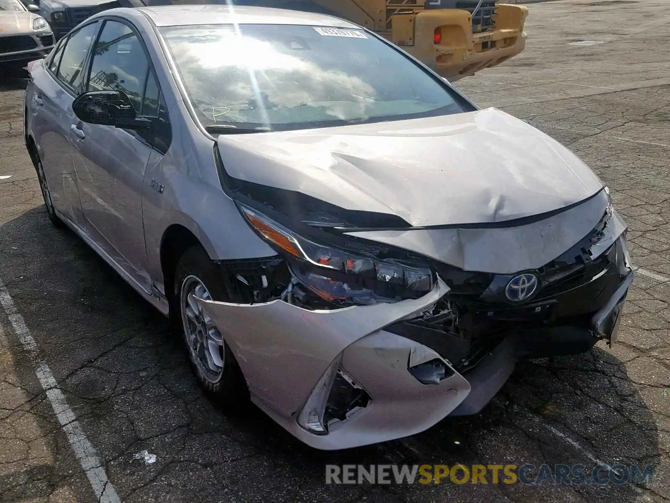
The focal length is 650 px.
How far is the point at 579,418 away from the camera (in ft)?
9.41

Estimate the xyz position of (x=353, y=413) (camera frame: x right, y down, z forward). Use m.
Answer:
(0.07, 0.59, 2.36)

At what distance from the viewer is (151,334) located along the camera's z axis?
3.70 m

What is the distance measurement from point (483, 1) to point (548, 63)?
5353 mm

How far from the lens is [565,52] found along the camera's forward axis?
15.6 metres

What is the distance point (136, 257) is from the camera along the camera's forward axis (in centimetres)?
345

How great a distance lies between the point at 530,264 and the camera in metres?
2.38

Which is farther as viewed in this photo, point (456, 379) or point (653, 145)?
point (653, 145)

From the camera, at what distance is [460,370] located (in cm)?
242

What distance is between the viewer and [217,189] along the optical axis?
8.73ft

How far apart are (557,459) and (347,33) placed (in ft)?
8.99

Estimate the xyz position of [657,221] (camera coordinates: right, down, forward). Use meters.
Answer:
(2.53, -0.24, 5.10)

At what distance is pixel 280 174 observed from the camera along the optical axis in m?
2.54

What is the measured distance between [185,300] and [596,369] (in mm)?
2036

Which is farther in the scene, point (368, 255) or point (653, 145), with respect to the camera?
point (653, 145)

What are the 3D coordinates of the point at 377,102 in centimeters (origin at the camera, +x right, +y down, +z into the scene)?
(23, -81, 354)

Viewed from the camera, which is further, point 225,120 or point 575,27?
point 575,27

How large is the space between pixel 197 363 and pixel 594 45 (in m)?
16.3

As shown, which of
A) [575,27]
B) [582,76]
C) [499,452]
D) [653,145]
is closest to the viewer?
[499,452]

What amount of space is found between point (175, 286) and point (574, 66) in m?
12.5

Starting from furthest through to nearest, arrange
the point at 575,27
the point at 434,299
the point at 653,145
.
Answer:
the point at 575,27 → the point at 653,145 → the point at 434,299

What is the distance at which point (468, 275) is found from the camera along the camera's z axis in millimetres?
2322

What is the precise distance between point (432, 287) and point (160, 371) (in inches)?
66.7
